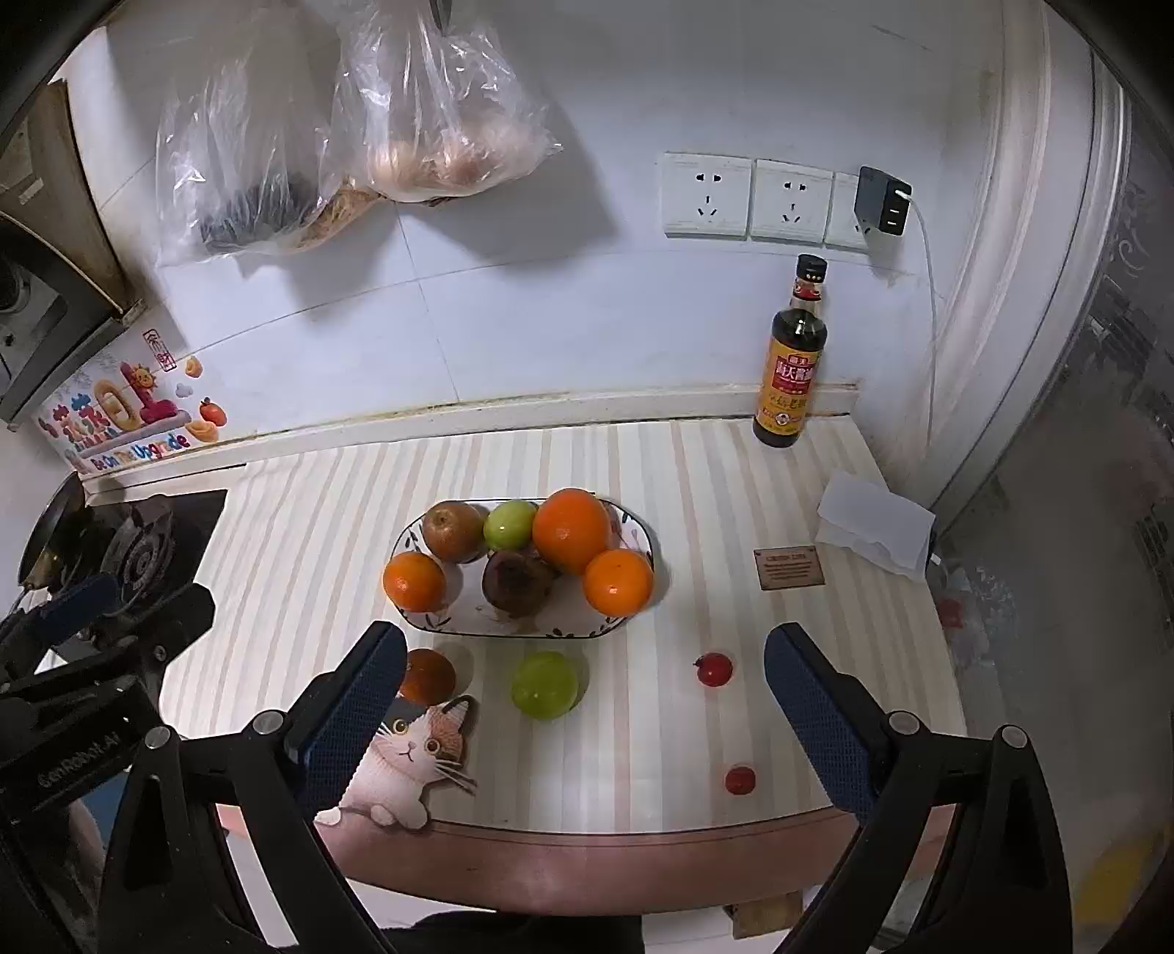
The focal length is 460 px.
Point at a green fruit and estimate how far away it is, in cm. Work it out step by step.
Location: (545, 685)
Edges: (511, 686), (580, 686)
Span in pixels = 580 − 511 = 69 px
Actual span ≈ 5.7 cm
Distance from the camera = focal length × actual span / span in pixels = 460 × 5.7 / 69 = 38.0 cm
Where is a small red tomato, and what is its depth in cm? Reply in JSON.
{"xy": [714, 668], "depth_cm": 36.8}
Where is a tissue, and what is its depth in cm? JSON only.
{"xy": [872, 521], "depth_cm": 43.9}
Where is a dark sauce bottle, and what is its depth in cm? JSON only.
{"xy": [791, 366], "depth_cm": 44.9}
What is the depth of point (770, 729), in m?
0.347
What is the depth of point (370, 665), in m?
0.088
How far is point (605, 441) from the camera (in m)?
0.578
